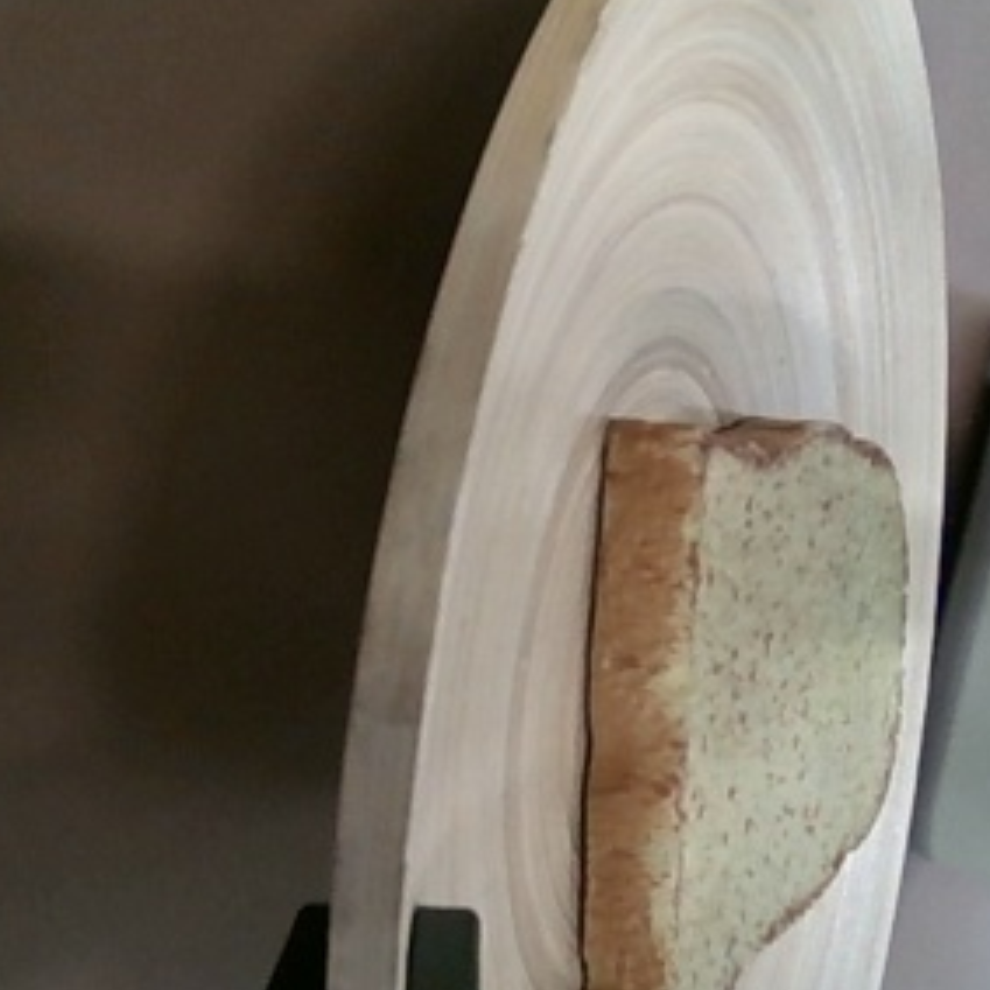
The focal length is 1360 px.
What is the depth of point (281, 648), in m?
0.219
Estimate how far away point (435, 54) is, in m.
0.218
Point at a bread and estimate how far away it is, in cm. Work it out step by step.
Position in the image: (746, 645)
Edges: (732, 988), (756, 422)
Apparent span = sqrt((756 - 732)**2 + (988 - 422)**2) = 567 px
Actual span ~ 11.4 cm
Depth = focal length * actual span / apparent span = 1360 * 11.4 / 567 = 27.3 cm
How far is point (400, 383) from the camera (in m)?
0.228
